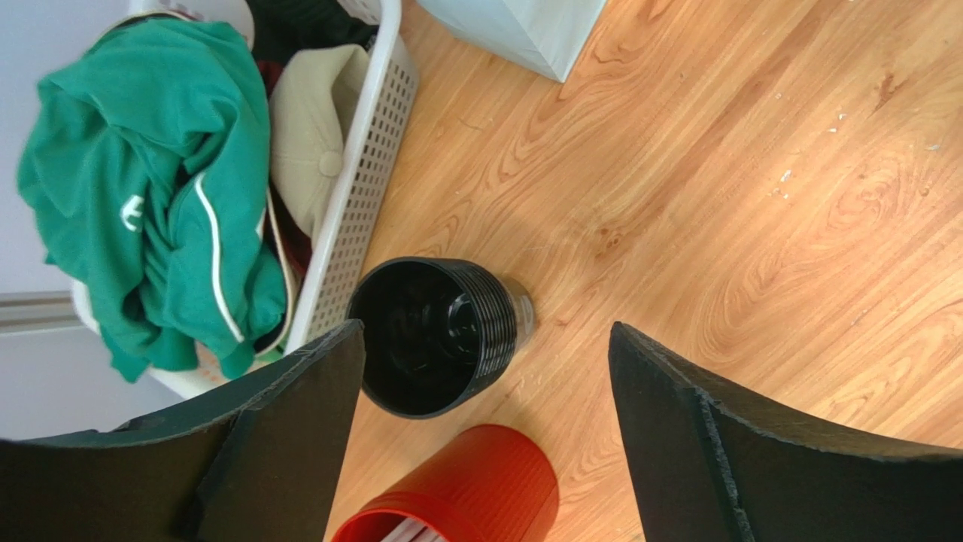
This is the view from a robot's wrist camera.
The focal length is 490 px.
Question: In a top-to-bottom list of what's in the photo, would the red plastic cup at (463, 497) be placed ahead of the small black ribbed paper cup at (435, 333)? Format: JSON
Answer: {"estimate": "no"}

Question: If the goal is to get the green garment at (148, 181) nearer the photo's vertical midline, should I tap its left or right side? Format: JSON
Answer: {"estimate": "left"}

